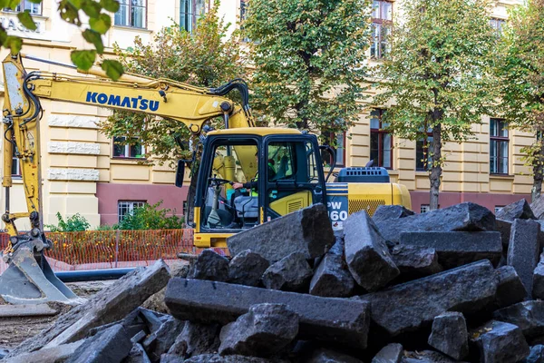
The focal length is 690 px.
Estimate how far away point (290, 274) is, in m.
5.09
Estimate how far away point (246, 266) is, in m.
5.25
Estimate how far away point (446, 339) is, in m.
4.70
